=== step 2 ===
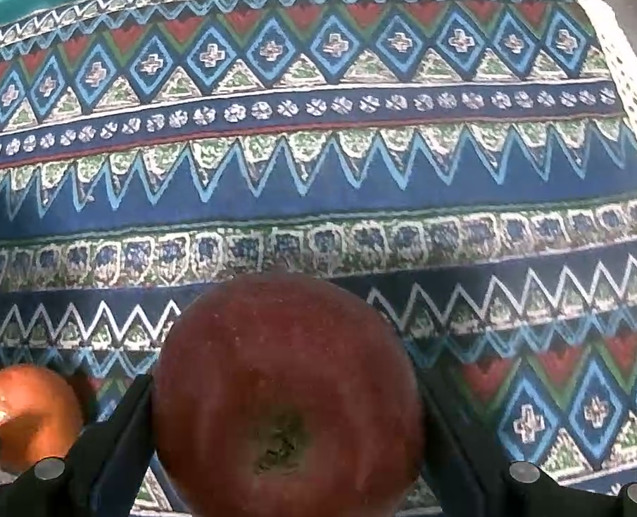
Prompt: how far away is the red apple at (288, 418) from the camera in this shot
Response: Its depth is about 7.9 centimetres.

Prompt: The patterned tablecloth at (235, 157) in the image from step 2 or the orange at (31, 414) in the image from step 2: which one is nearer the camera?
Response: Going with the orange.

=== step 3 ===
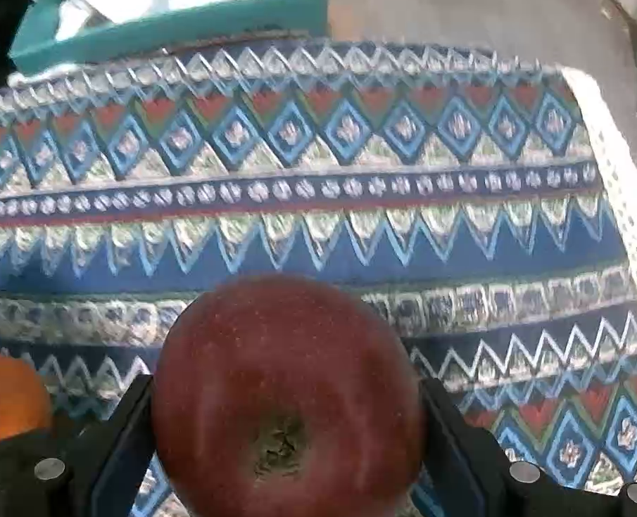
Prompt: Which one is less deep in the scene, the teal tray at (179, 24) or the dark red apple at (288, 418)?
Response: The dark red apple, by the look of it.

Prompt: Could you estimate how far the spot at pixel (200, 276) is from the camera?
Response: Depth: 23.3 centimetres.

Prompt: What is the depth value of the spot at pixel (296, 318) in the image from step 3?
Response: I'd estimate 9.2 centimetres.

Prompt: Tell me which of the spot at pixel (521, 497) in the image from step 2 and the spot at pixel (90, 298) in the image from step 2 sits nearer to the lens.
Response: Going with the spot at pixel (521, 497) in the image from step 2.

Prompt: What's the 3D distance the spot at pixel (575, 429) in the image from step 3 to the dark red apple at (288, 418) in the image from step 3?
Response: About 17.9 centimetres apart.

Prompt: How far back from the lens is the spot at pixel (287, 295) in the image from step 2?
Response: The spot at pixel (287, 295) in the image from step 2 sits about 9.6 centimetres away.

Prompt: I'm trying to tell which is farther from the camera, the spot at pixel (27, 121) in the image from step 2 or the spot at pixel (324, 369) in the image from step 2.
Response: The spot at pixel (27, 121) in the image from step 2 sits farther back.

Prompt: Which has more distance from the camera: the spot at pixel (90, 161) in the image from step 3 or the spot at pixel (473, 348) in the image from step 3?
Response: The spot at pixel (90, 161) in the image from step 3 lies farther out.

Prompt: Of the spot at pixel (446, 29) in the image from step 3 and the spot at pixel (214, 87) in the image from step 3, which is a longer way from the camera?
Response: The spot at pixel (446, 29) in the image from step 3 is the more distant one.

